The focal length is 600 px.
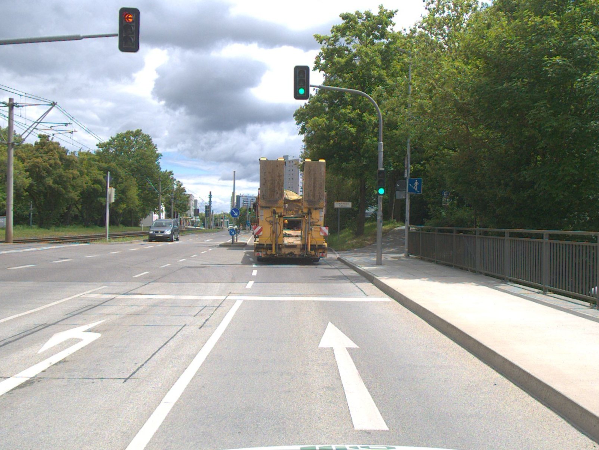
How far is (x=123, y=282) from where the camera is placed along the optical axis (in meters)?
15.2

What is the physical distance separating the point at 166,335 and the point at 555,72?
458 inches

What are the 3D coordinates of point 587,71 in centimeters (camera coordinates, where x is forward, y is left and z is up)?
(1503, -725, 370)

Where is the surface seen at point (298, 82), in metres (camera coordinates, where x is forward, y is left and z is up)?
(19.56, 0.02, 4.38)

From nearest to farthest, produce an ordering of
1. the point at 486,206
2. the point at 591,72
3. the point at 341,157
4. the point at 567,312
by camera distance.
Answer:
the point at 567,312 < the point at 591,72 < the point at 486,206 < the point at 341,157

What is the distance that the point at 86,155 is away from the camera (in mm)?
65479

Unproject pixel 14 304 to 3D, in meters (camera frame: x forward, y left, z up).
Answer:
(11.16, 5.20, -1.38)

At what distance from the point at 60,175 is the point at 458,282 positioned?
49.6 meters

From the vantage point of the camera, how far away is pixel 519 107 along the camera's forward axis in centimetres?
1581

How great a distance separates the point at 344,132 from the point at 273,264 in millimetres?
13822

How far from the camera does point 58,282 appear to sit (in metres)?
14.7

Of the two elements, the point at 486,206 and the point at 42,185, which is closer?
the point at 486,206

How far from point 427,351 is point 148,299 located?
655cm

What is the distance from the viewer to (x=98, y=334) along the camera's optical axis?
8.26 m

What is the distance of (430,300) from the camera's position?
10.8 meters

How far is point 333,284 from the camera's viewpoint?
49.4 ft

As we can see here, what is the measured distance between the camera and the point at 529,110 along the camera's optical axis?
16.4m

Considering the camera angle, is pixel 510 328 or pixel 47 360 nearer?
pixel 47 360

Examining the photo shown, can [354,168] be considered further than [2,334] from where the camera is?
Yes

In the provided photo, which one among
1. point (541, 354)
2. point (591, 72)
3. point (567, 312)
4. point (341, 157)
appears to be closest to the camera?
point (541, 354)

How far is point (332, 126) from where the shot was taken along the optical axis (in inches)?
1320

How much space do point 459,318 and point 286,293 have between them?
5.12m

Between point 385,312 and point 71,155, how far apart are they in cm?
6345
